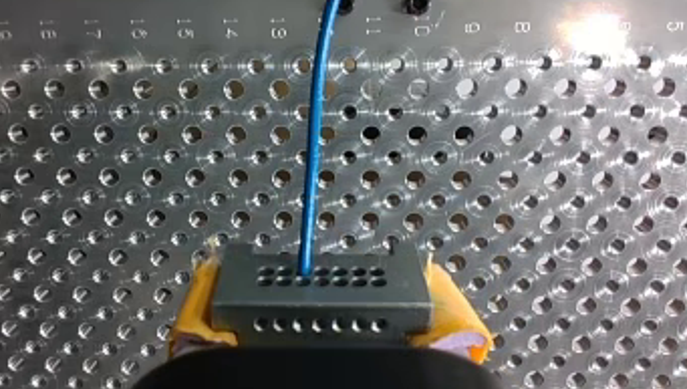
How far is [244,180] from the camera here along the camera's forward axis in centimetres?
28.0

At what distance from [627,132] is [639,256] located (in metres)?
0.058

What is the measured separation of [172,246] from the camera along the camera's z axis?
0.934ft

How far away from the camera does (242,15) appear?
253 millimetres

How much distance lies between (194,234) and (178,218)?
11 millimetres

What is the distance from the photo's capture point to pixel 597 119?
0.264 metres

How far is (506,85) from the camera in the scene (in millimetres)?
260

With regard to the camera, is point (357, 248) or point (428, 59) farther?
point (357, 248)

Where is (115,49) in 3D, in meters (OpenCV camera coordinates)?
(-0.098, -0.063, 0.258)

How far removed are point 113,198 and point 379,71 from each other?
0.135 m

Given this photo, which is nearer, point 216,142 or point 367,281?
point 367,281

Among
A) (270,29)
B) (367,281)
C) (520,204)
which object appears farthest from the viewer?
(520,204)

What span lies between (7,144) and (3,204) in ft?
0.098

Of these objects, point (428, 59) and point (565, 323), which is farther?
point (565, 323)

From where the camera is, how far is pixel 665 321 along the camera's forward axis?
0.290 metres

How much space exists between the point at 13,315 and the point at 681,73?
1.069 feet

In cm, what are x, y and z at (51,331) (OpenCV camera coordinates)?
(-14.8, 7.0, 30.2)

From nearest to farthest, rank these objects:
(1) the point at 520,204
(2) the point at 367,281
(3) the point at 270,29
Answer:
1. (2) the point at 367,281
2. (3) the point at 270,29
3. (1) the point at 520,204

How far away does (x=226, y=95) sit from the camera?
0.263 m

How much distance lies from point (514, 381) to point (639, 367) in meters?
0.059

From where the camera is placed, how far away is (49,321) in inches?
11.73

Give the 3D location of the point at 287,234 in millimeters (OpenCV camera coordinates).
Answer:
(-26, 19, 282)

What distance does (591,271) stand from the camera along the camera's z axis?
28.5 cm
